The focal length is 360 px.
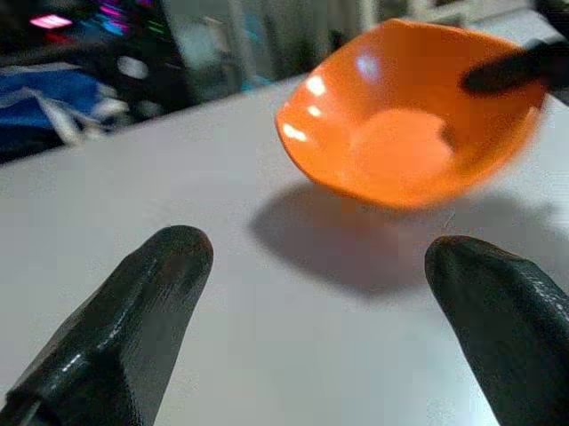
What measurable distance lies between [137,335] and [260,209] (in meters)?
0.31

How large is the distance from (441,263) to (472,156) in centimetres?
21.4

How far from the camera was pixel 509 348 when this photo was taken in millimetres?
69

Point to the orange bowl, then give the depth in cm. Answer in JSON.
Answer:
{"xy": [410, 133], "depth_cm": 32.6}

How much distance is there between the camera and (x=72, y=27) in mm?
996

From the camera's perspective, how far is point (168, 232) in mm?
86

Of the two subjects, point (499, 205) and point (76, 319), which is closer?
point (76, 319)

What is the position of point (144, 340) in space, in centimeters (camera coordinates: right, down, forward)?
(-2.6, 2.3, 6.6)

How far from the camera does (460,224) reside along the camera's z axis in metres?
0.30

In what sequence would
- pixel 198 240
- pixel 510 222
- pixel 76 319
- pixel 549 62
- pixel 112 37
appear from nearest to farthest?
pixel 76 319 < pixel 198 240 < pixel 549 62 < pixel 510 222 < pixel 112 37

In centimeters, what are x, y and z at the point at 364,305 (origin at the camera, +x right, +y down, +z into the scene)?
(5.3, 6.4, 25.4)

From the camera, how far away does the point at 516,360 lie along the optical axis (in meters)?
0.07

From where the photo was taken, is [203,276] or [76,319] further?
[203,276]

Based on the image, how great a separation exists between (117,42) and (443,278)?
1.00 meters

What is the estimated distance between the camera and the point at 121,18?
99.1 centimetres

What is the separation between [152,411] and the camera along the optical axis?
0.07 meters

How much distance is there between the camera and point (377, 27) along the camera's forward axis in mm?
342

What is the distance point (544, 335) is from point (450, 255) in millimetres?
32
